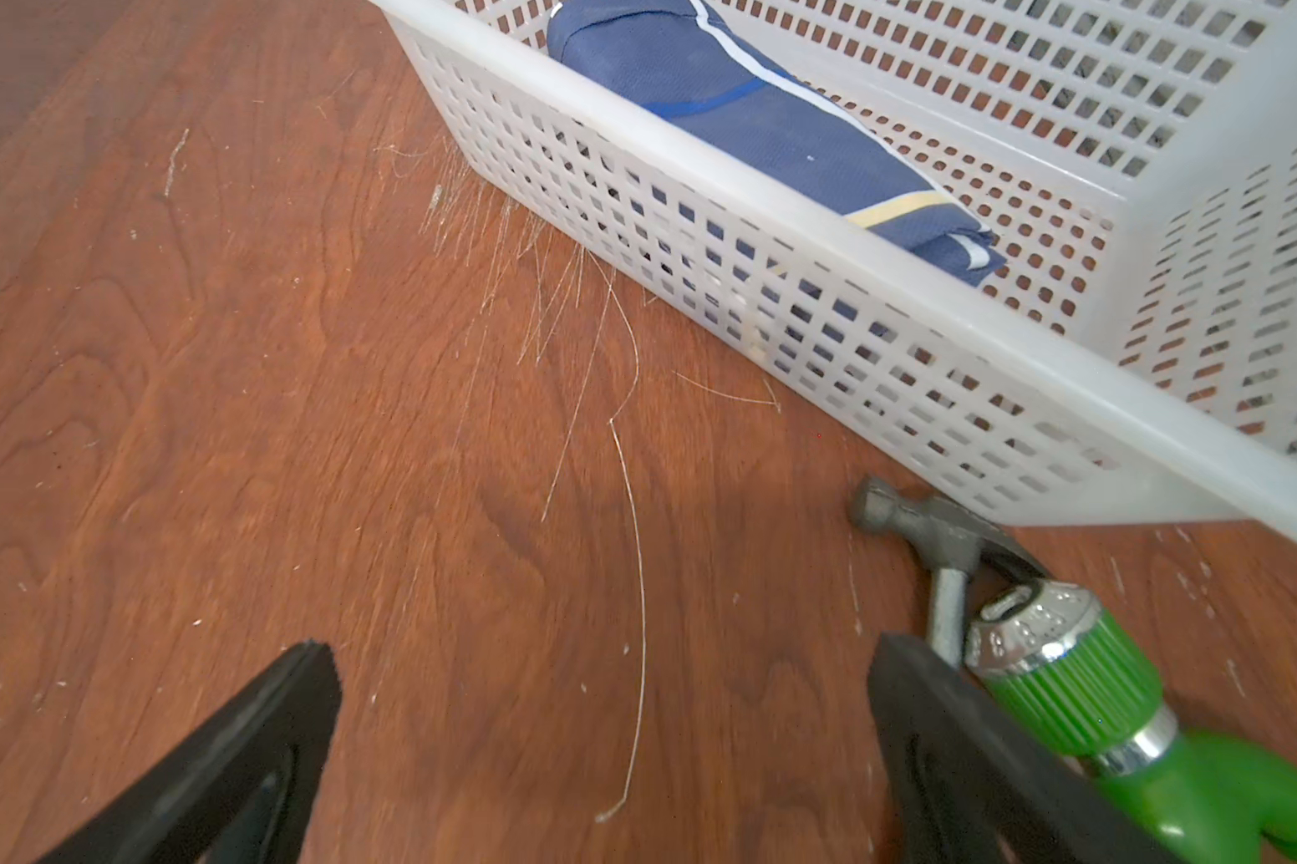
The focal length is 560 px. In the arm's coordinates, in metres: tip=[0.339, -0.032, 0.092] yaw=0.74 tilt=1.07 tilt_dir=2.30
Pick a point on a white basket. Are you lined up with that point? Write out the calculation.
White basket: at (1149, 61)
Spot straight below the gripper: (614, 719)
Offset right in the picture ≈ 0.228 m
Offset up in the picture ≈ 0.227 m
Picture right, in the arm's axes = (cos(yaw), sin(yaw)) = (cos(0.74), sin(0.74)) = (0.738, 0.674)
Picture up, in the arm's axes = (-sin(yaw), cos(yaw)) = (-0.674, 0.738)
Move = offset right * picture right + offset up * picture up = 0.228 * (0.738, 0.674) + 0.227 * (-0.674, 0.738) = (0.015, 0.321) m
New position = tip + move = (0.339, -0.032) + (0.015, 0.321) = (0.354, 0.289) m
Distance to move = sqrt(0.015^2 + 0.321^2) = 0.321 m
Lined up (within 0.02 m)? 0.321 >= 0.02, so no
